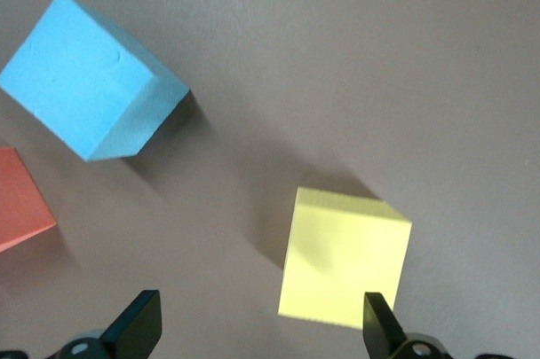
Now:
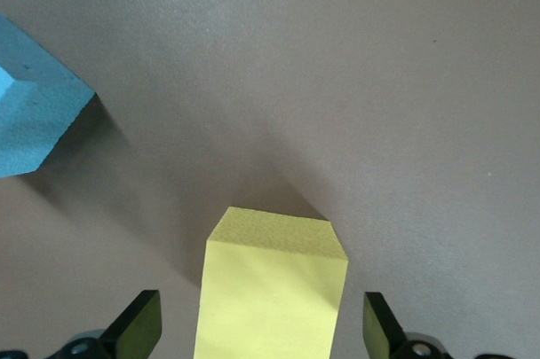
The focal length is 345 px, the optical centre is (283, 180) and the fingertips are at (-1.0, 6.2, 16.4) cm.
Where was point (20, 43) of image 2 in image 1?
[140, 49]
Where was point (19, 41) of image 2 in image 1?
[138, 46]
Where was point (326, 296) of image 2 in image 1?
[392, 254]
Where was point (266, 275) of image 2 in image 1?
[342, 234]
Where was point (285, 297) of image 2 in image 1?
[357, 254]
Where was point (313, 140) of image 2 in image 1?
[372, 132]
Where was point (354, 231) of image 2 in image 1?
[405, 211]
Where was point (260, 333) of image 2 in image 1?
[335, 283]
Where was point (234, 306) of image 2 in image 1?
[315, 259]
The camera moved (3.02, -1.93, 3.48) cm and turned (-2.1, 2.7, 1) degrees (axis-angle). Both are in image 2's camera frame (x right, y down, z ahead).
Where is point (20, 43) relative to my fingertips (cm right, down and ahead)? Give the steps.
Same point in image 1: (140, 49)
Lens distortion: small
Corrected for the turn = (140, 49) rotated by (2.1, -2.7, -1) degrees = (116, 34)
Parallax in x = 116 - 20 = 96 px
Pixels from centre = 116 - 283 = -167 px
Depth = (focal length * move right - pixels from centre * move ahead) / parallax = (345 * 3.02 - (-167) * 3.48) / 96 = (1041.9 - (-581.16)) / 96 = 1623.06 / 96 = 16.9 cm
Right of the camera = (x - centre x) * depth / focal length = (20 - 283) * 16.9 / 345 = -12.9 cm
Down from the camera = (y - centre y) * depth / focal length = (43 - 180) * 16.9 / 345 = -6.7 cm
Offset = (right, down, depth) - fingertips = (-12.9, -6.7, 16.9) - (-1.0, 6.2, 16.4) = (-11.9, -12.9, 0.5) cm
Is that point where the fingertips would close? no
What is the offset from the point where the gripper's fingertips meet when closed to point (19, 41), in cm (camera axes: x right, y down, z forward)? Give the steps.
Same point in image 1: (138, 46)
Lens distortion: small
Corrected for the turn = (138, 46) rotated by (2.1, -2.7, -1) degrees = (114, 31)
Parallax in x = 114 - 19 = 95 px
Pixels from centre = 114 - 283 = -169 px
Depth = (focal length * move right - pixels from centre * move ahead) / parallax = (345 * 3.02 - (-169) * 3.48) / 95 = (1041.9 - (-588.12)) / 95 = 1630.02 / 95 = 17.2 cm
Right of the camera ~ -13.3 cm
Down from the camera ~ -7.1 cm
Offset = (right, down, depth) - fingertips = (-13.3, -7.1, 17.2) - (-1.0, 6.2, 16.4) = (-12.3, -13.3, 0.8) cm
Is that point where the fingertips would close? no
